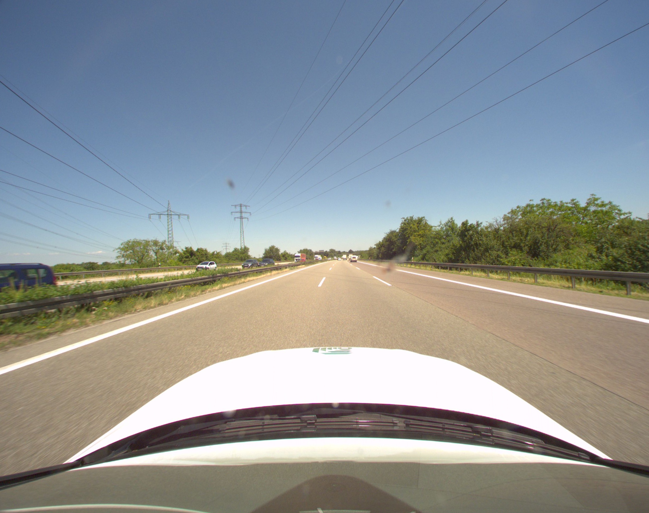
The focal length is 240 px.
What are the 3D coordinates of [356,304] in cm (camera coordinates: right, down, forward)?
(86, 155, 771)

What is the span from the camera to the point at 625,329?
4684mm

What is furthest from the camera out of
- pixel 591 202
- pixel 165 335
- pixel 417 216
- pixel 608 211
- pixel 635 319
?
pixel 417 216

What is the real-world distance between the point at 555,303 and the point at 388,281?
26.1 feet

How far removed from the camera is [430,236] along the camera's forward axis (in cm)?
4143

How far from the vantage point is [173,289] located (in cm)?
1108

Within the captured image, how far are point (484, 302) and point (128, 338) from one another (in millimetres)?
9020

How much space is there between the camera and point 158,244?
58.6 meters

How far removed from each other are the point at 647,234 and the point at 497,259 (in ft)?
32.2

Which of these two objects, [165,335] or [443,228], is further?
[443,228]

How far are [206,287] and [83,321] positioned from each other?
6.16 m

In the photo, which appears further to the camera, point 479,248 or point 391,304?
point 479,248

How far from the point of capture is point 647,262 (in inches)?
417

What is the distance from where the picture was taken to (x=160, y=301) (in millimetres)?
8721

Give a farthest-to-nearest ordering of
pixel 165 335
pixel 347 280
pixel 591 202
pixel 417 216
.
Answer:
pixel 417 216, pixel 591 202, pixel 347 280, pixel 165 335

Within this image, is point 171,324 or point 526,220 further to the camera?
point 526,220

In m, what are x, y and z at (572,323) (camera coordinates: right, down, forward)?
(5.11, 1.41, 5.10)

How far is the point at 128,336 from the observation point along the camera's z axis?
193 inches

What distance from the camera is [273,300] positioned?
874 centimetres

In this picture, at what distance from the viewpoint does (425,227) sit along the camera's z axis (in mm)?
46280

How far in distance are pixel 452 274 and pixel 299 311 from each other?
15720mm

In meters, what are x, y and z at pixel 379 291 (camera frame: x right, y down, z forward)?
(2.18, 1.53, 10.42)

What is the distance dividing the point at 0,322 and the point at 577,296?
1556 cm
